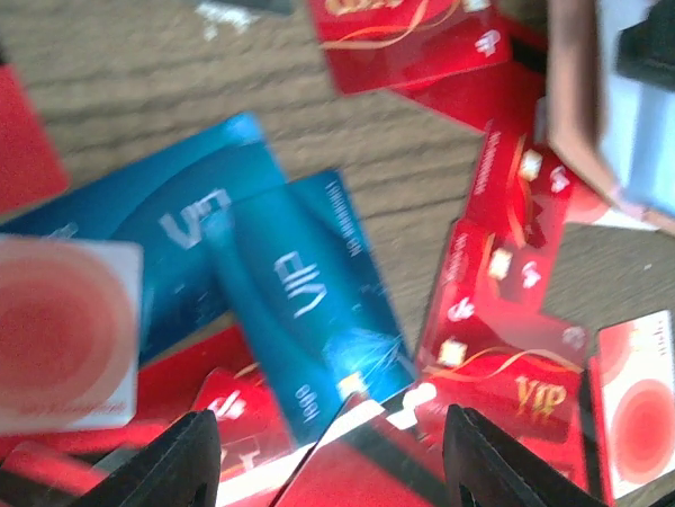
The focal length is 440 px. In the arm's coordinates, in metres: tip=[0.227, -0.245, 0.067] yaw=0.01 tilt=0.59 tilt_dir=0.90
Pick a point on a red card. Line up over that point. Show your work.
Red card: pixel (381, 44)
Spot straight below the gripper: (267, 380)
Error right in the picture ≈ 0.045 m
Error up in the picture ≈ 0.122 m
Picture right, in the arm's axes = (cos(yaw), sin(yaw)) = (cos(0.01), sin(0.01)) = (1.000, 0.010)
Picture up, in the arm's axes = (-sin(yaw), cos(yaw)) = (-0.010, 1.000)
Move = error right × picture right + error up × picture up = 0.045 × (1.000, 0.010) + 0.122 × (-0.010, 1.000) = (0.044, 0.122) m
New position = tip + move = (0.227, -0.245) + (0.044, 0.122) = (0.271, -0.123) m
Distance to move = √(0.044² + 0.122²) = 0.130 m
Lined up before the move (within 0.02 m)? 0.130 ≥ 0.02, so no
